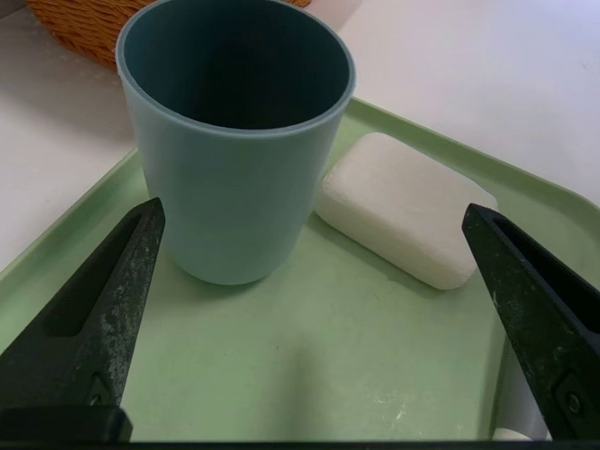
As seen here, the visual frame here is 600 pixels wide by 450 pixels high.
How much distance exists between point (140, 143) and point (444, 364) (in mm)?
160

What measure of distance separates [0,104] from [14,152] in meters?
0.044

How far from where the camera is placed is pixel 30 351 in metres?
0.068

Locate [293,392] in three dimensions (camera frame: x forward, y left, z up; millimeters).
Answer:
(169, 3, -71)

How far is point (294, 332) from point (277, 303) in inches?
0.62

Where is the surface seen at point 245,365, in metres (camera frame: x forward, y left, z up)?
(0.172, 0.024, -0.060)

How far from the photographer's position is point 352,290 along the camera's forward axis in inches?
7.93

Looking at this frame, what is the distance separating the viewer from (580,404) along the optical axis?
7.5cm

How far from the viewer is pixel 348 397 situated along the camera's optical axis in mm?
172

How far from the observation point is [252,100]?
169 mm

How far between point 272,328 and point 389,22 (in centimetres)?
30.4

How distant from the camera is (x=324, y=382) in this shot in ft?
0.570

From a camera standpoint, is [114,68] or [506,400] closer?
[506,400]

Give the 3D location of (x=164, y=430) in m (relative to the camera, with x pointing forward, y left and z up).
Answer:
(0.153, 0.053, -0.080)

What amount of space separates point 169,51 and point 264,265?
93mm

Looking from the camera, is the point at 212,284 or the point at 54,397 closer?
the point at 54,397

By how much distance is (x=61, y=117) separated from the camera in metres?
0.239

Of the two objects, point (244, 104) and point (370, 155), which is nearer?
point (244, 104)

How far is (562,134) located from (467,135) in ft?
0.261

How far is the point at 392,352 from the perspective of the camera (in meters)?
0.187

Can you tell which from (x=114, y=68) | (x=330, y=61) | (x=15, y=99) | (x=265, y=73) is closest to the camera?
(x=330, y=61)

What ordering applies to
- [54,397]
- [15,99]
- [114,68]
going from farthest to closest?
[114,68] → [15,99] → [54,397]

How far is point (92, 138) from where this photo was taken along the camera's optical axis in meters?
0.233
